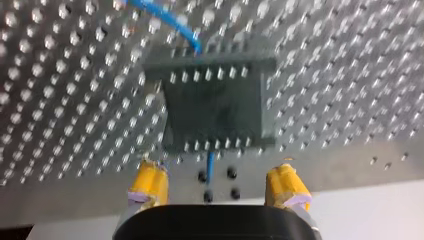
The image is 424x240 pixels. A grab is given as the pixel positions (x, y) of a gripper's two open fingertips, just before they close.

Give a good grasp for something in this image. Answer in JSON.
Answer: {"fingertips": [[147, 91], [280, 80]]}

